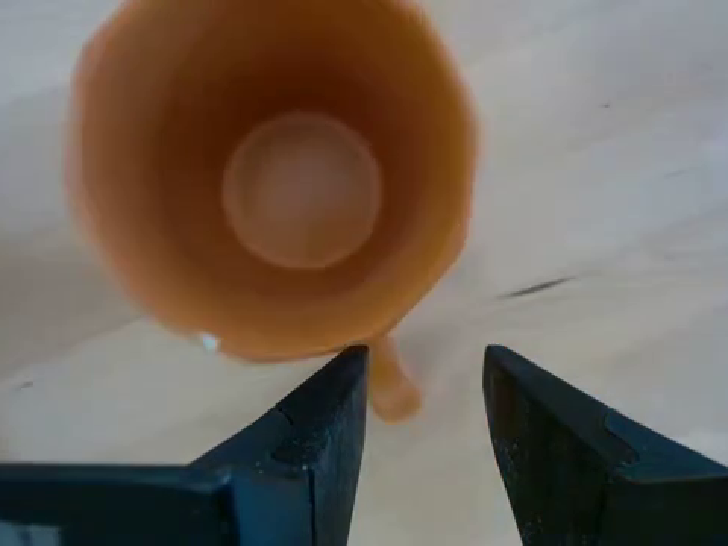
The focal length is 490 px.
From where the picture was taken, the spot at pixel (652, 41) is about twenty centimetres away.
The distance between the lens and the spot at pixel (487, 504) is twenty-two centimetres.
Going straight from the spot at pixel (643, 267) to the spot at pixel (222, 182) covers eighteen centimetres.
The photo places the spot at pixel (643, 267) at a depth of twenty-one centimetres.
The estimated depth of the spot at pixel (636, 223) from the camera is twenty-one centimetres.
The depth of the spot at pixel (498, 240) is twenty-one centimetres.
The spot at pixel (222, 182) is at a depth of nineteen centimetres.
